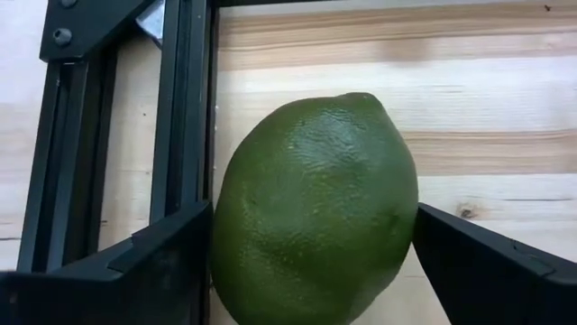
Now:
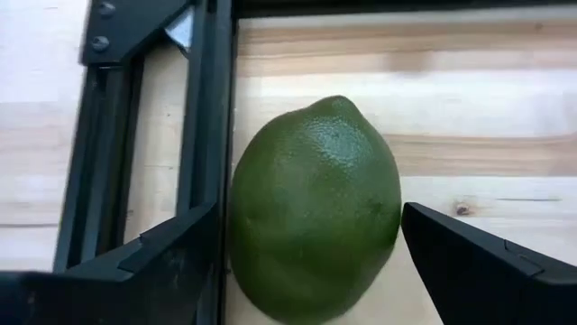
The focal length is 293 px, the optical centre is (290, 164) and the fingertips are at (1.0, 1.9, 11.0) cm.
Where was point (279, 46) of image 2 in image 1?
[263, 36]
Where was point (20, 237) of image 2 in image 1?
out of view
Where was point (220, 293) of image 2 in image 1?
[201, 307]
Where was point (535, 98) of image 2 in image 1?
[544, 88]
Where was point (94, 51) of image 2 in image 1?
[56, 46]
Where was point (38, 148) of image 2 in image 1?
out of view
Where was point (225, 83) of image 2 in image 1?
[204, 78]
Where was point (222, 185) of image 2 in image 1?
[200, 192]
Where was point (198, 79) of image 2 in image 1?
[173, 74]
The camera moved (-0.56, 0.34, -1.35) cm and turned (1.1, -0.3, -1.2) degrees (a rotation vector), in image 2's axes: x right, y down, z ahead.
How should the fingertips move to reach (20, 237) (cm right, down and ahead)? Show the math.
Same point in image 1: out of view, so can't triangulate
Depth ≈ 15.9 cm
Right of the camera ≈ -14.9 cm
Down from the camera ≈ 4.0 cm
Offset = (right, down, depth) − fingertips = (-14.9, 4.0, 15.9) − (1.0, 1.9, 11.0) = (-15.9, 2.1, 4.9) cm
Between the fingers? no
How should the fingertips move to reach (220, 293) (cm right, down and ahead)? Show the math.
Same point in image 1: (201, 307)
Lens distortion: small
Corrected for the turn = (201, 307) rotated by (-1.1, 0.3, 1.2) degrees = (199, 312)
Parallax in x = 199 − 220 = -21 px
Pixels from centre = 199 − 290 = -91 px
Depth = (focal length × move right − pixels from centre × move ahead) / parallax = (293 × (-0.56) − (-91) × (-1.35)) / (-21) = (-164.08 − 122.85) / (-21) = -286.93 / (-21) = 13.7 cm
Right of the camera = (x − centre x) × depth / focal length = (220 − 290) × 13.7 / 293 = -3.3 cm
Down from the camera = (y − centre y) × depth / focal length = (293 − 164) × 13.7 / 293 = 6.0 cm
Offset = (right, down, depth) − fingertips = (-3.3, 6.0, 13.7) − (1.0, 1.9, 11.0) = (-4.3, 4.1, 2.7) cm
Between the fingers? no
